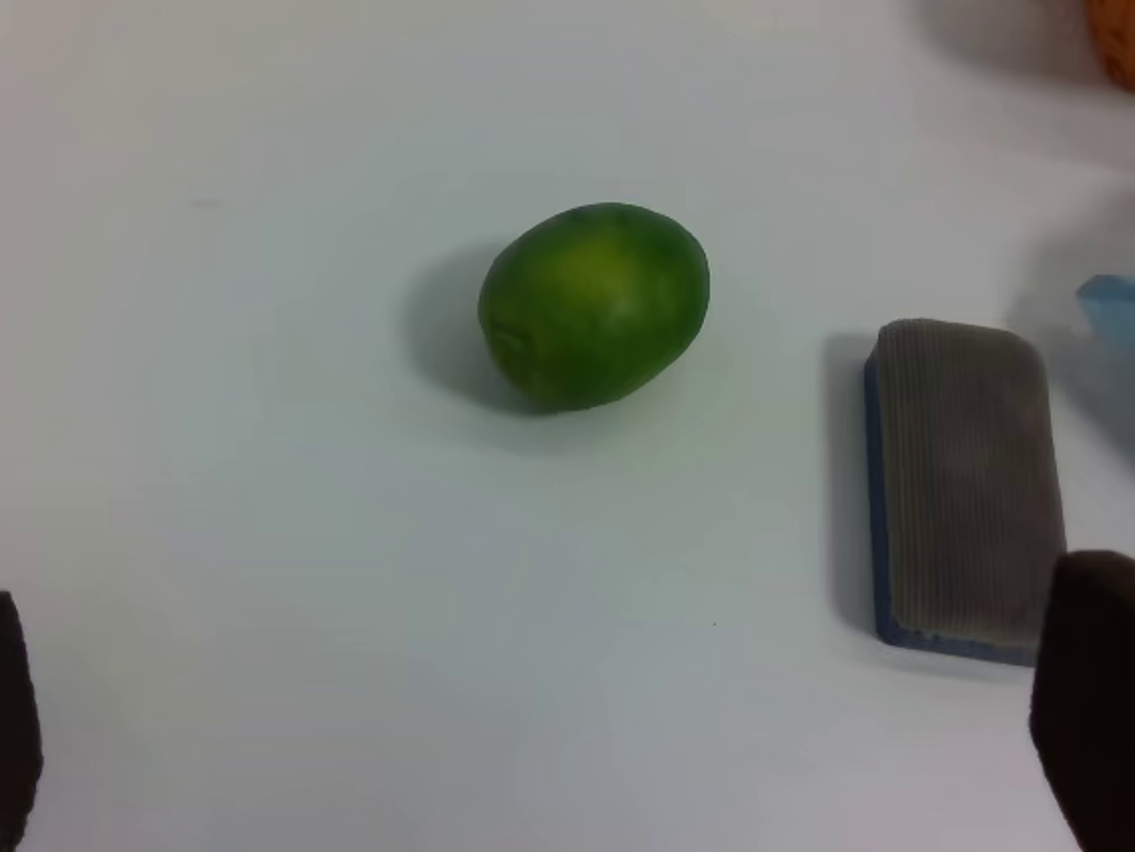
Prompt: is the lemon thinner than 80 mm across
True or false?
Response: True.

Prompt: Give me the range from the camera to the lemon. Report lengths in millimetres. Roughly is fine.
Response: 281 mm.

